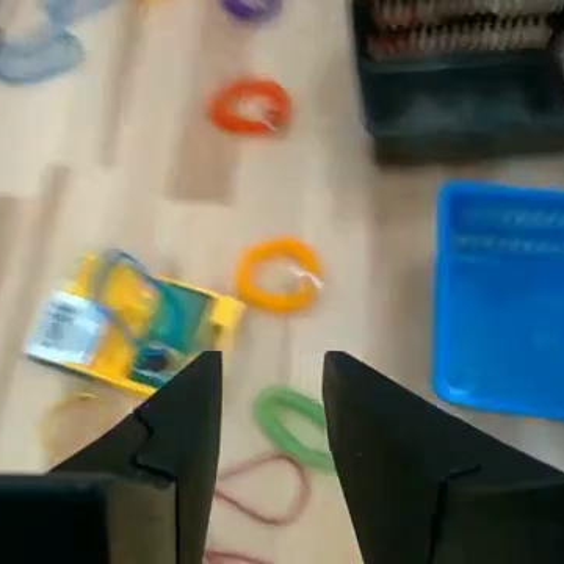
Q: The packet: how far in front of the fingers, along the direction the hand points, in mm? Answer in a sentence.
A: Moving straight along its axis, the tool tip reaches the level of the packet after 173mm.
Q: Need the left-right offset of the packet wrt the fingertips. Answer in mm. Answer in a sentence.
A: The arm's lateral step to align the jaws with the packet is 68mm left.
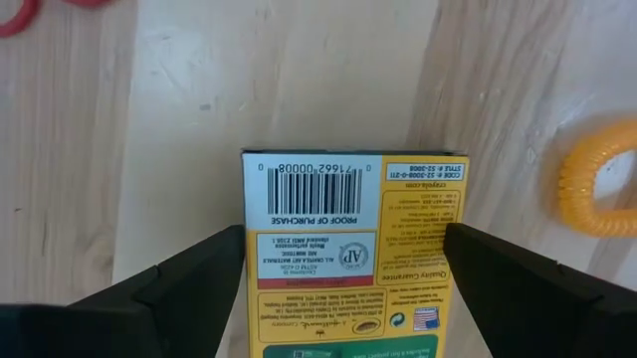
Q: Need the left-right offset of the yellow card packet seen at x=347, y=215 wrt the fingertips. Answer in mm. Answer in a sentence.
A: The arm's lateral step to align the jaws with the yellow card packet is 2mm left.
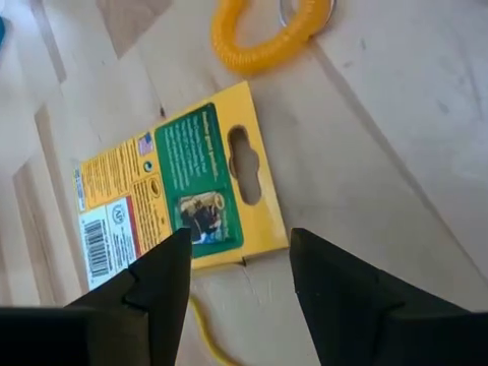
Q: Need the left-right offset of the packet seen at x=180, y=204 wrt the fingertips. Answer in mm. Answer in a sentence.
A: The arm's lateral step to align the jaws with the packet seen at x=180, y=204 is 23mm left.
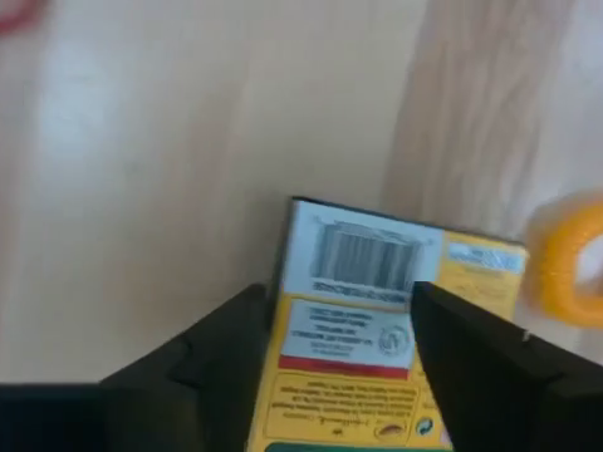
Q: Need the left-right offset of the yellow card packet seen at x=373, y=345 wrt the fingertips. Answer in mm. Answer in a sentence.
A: The arm's lateral step to align the jaws with the yellow card packet seen at x=373, y=345 is 7mm right.
